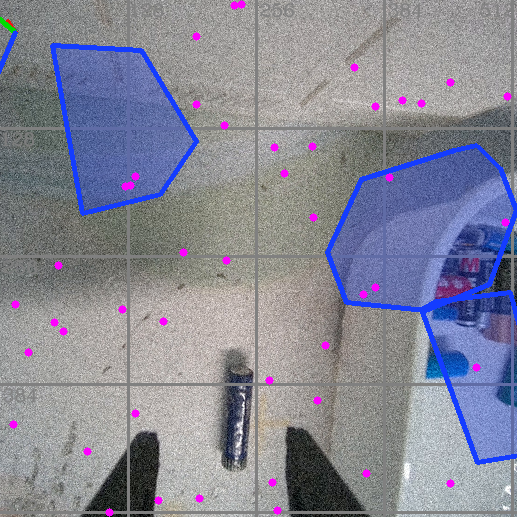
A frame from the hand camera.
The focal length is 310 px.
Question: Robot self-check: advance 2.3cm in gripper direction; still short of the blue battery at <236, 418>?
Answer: Yes

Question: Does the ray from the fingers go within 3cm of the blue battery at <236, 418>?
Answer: No

